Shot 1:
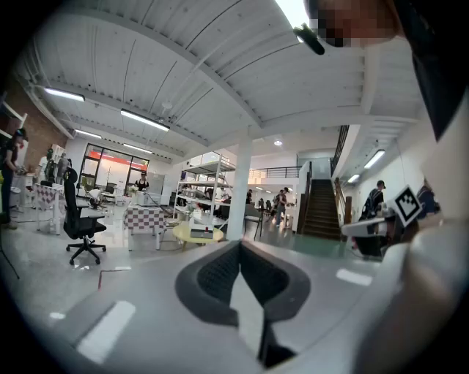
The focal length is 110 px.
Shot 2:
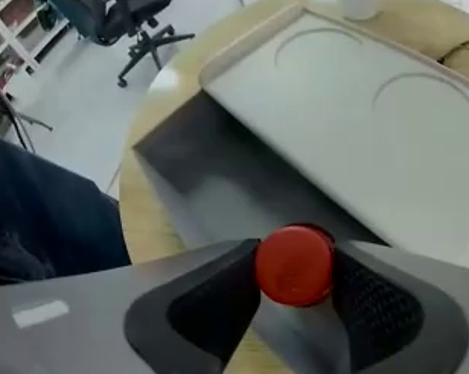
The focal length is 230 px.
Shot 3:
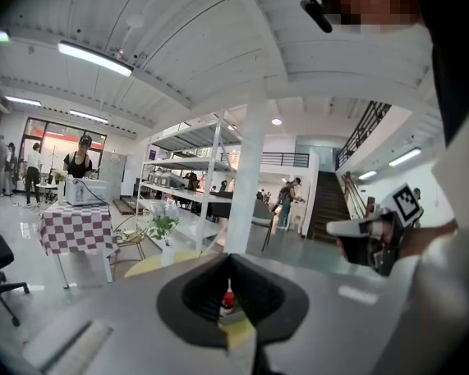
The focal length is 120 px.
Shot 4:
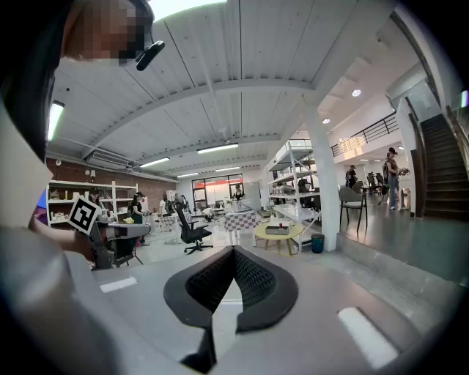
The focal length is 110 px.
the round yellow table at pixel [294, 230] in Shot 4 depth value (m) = 1.08
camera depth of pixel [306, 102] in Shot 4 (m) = 1.53
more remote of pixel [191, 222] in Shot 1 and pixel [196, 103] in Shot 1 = pixel [196, 103] in Shot 1
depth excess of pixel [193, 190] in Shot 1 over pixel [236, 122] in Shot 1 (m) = 0.41
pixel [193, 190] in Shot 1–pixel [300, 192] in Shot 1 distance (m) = 3.17
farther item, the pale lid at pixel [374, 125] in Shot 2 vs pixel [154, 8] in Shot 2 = pixel [154, 8] in Shot 2
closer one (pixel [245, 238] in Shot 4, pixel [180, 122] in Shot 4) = pixel [180, 122] in Shot 4
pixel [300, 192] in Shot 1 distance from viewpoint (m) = 3.20
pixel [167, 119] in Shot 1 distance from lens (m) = 2.30
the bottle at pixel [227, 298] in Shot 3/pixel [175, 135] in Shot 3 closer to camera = bottle at pixel [227, 298] in Shot 3
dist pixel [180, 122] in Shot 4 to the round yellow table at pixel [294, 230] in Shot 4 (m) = 2.89
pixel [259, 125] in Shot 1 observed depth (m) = 2.13
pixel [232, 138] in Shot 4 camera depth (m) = 3.24
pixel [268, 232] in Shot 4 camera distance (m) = 1.13
